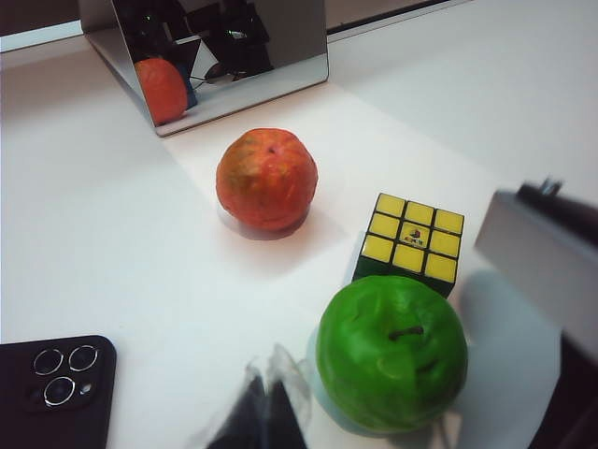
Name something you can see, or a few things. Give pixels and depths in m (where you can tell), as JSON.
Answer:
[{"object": "black phone", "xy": [47, 388], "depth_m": 0.237}, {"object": "shiny mirror-like box", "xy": [216, 66]}, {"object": "green apple", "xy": [392, 363], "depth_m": 0.198}, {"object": "orange-red fruit", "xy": [266, 178], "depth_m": 0.282}]

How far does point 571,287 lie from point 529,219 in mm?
20

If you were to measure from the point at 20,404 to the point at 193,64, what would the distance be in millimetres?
286

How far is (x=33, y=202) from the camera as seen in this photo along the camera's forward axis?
0.334m

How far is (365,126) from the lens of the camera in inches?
16.57

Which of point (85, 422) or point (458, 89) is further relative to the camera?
point (458, 89)

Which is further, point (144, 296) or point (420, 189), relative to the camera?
point (420, 189)

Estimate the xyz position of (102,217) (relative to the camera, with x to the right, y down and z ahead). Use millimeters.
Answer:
(-158, -6, 329)

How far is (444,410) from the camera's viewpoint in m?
0.205

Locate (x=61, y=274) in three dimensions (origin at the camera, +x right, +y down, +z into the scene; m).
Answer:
(-0.170, 0.034, 0.296)

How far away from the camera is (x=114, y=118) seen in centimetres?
40.3

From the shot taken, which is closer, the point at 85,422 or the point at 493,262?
the point at 493,262

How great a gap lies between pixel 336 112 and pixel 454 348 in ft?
0.948

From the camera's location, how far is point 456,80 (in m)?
0.482

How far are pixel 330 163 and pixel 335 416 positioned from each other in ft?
0.711

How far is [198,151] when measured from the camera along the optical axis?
1.259ft

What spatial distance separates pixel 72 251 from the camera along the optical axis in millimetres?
308

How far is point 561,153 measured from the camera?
1.351ft
